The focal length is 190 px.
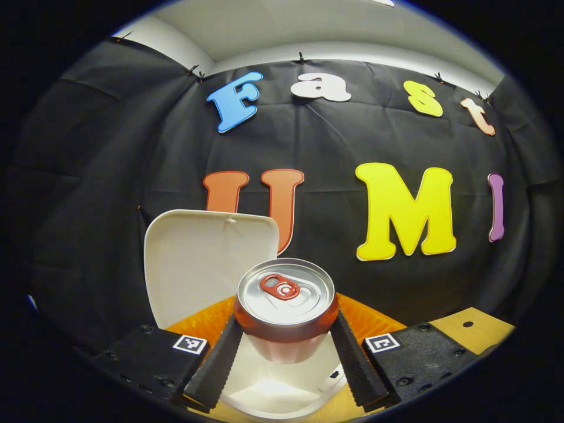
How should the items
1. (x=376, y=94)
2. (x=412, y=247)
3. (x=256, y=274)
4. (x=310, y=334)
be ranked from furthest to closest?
(x=376, y=94) → (x=412, y=247) → (x=256, y=274) → (x=310, y=334)

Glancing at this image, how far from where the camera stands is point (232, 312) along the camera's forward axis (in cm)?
10.7

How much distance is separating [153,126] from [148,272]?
2.392 ft

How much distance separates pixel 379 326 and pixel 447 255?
1.849 ft

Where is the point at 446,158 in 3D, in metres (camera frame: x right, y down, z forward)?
(0.567, -0.216, 0.438)

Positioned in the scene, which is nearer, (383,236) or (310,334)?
(310,334)

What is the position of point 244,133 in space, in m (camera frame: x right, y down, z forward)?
(-0.128, -0.296, 0.568)

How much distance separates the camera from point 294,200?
49.3cm

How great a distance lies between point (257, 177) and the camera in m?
0.53

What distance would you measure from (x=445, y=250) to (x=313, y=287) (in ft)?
1.85

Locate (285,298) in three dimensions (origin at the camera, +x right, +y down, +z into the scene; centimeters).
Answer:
(0.2, 5.7, 9.9)

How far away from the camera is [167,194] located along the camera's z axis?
1.765 feet

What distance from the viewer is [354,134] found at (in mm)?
502

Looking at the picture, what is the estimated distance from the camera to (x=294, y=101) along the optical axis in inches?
22.30

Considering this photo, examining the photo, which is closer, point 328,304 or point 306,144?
point 328,304

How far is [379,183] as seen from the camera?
1.505ft

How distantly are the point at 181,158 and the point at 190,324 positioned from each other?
2.061 ft

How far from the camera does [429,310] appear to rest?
0.39 metres

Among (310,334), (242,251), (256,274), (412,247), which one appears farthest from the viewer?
(412,247)

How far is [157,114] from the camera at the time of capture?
546 mm

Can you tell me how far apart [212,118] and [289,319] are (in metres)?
0.75

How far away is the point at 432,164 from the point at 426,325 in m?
0.61

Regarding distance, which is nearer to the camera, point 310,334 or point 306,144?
point 310,334
